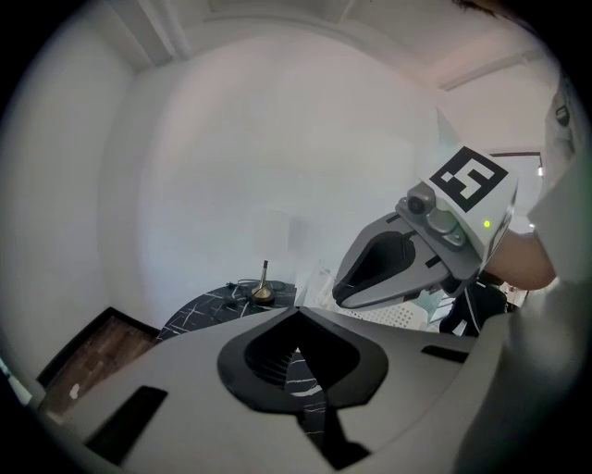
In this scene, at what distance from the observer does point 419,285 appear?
9.1 centimetres

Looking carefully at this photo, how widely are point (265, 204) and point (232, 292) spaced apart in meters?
0.444

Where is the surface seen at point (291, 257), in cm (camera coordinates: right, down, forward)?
(-2.6, 10.7, 75.3)

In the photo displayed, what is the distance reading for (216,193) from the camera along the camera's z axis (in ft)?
2.012

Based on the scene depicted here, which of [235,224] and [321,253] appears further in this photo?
[321,253]

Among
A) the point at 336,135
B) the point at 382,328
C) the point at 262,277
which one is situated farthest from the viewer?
the point at 336,135

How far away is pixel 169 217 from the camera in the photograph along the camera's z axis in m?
0.590

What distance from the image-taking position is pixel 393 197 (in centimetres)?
78.2

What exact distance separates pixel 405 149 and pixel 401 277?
110.0cm

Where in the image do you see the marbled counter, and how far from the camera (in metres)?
[209, 310], 0.427 metres

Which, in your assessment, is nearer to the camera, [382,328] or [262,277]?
[382,328]

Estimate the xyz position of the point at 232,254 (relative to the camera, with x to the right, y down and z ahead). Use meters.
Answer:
(-0.336, 0.084, 0.692)

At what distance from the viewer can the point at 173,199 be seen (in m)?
0.575

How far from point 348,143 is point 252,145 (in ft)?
1.682

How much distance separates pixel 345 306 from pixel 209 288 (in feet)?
2.748

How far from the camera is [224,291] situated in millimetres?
564

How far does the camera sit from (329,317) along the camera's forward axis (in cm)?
9.0

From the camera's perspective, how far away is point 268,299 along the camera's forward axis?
0.568 meters
